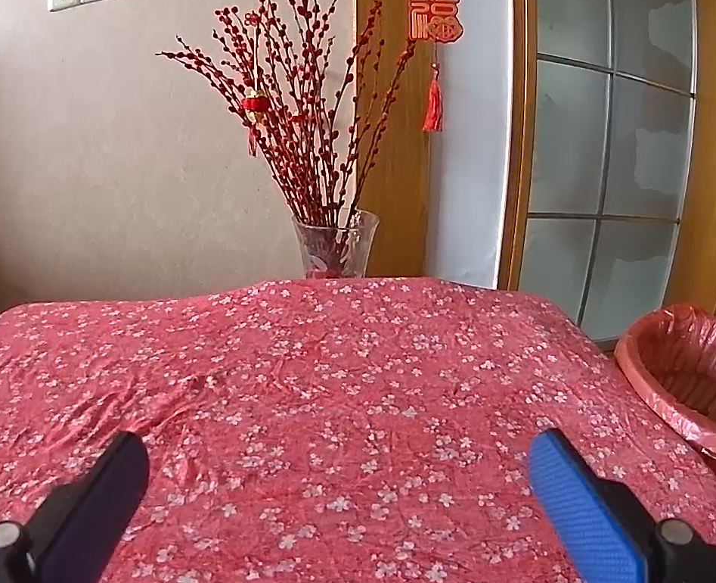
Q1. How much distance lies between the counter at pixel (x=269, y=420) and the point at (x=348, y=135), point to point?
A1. 30 inches

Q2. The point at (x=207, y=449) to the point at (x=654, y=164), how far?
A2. 69 inches

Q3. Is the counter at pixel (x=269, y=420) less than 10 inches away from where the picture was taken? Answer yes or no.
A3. no

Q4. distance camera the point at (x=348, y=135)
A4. 38 inches

